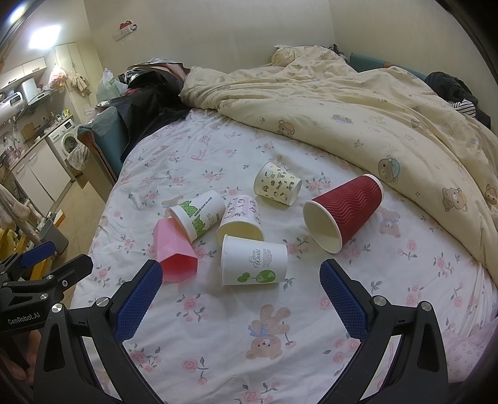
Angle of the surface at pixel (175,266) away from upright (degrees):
3
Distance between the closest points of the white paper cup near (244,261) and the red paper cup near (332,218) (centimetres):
6
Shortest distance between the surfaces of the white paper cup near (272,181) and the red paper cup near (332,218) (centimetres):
4
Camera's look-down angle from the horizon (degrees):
45
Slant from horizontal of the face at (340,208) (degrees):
17
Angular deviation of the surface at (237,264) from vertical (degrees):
50
